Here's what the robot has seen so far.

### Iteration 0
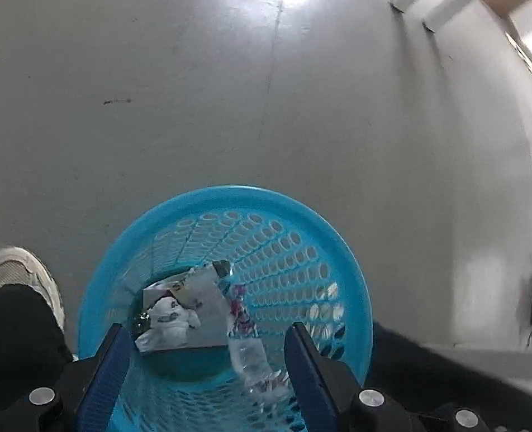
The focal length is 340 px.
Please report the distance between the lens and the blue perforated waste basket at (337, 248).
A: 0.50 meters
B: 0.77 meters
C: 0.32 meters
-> C
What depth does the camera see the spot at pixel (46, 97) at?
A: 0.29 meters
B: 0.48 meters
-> B

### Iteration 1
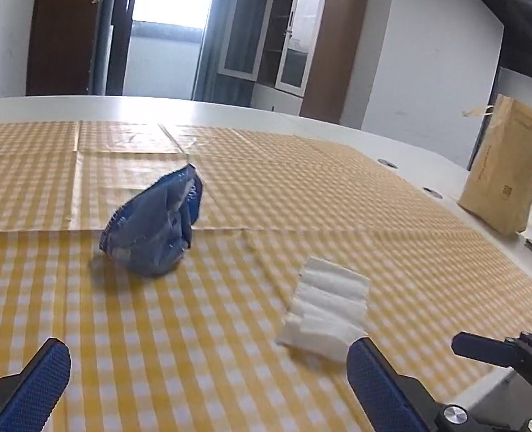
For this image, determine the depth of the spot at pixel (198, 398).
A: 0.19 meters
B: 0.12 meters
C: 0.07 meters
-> A
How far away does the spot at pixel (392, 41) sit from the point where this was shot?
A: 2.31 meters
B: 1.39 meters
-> A
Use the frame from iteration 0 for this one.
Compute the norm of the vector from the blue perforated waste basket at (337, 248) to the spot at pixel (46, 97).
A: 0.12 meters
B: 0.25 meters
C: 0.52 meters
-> C
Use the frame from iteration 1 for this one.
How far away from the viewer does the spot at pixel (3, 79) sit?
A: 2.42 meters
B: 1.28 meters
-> B
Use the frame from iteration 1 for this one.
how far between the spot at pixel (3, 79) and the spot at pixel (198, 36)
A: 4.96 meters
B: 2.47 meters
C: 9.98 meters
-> B
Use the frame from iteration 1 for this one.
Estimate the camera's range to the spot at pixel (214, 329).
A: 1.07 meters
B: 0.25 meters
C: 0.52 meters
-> B
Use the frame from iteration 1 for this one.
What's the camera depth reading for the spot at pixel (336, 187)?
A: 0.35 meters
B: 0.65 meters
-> B
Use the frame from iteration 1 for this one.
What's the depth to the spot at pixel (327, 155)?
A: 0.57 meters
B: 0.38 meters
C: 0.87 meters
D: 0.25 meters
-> C
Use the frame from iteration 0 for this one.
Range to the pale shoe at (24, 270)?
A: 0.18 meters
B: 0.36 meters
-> B
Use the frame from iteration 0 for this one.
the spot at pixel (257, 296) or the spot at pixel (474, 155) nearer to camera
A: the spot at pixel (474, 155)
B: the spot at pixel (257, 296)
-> B
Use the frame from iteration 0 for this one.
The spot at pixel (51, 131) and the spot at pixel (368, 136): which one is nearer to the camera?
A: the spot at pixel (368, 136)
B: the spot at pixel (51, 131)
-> B
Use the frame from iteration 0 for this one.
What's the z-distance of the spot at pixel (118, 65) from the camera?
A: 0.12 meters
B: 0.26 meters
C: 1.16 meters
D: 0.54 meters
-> D
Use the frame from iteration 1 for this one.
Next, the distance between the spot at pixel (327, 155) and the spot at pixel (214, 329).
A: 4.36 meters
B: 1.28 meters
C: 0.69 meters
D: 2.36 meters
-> C
